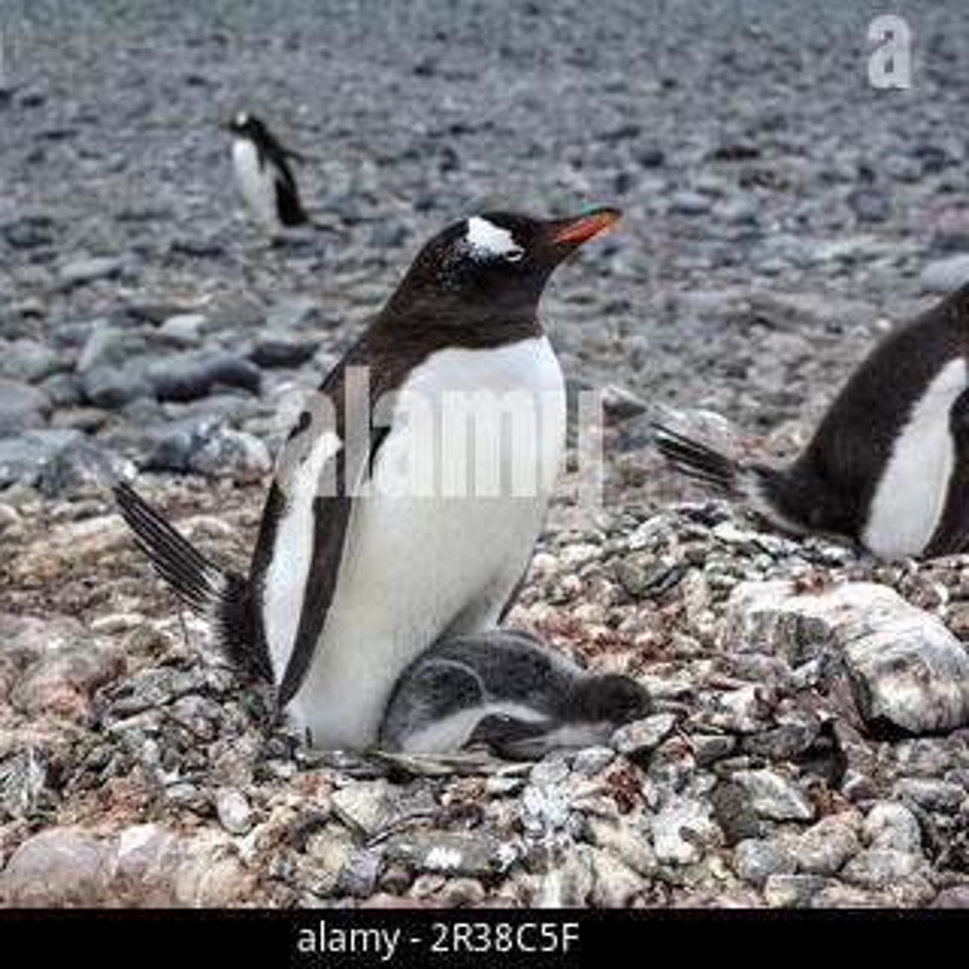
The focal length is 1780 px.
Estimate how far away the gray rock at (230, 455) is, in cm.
564.5
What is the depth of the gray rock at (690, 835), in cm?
265.2
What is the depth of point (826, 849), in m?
2.594
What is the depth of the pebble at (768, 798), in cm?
271.1
